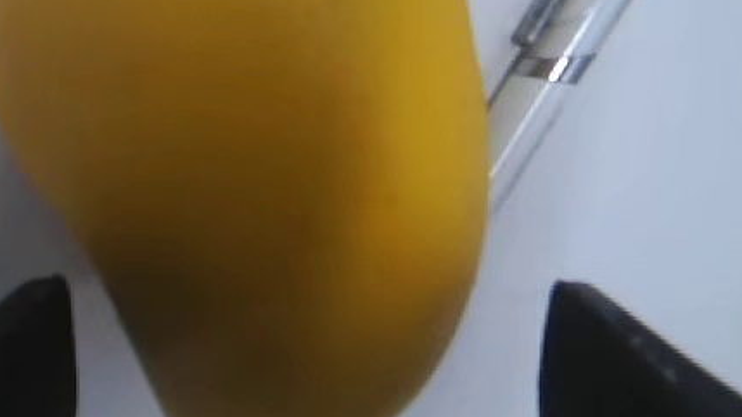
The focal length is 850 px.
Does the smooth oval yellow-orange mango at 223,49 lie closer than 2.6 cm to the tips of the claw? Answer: no
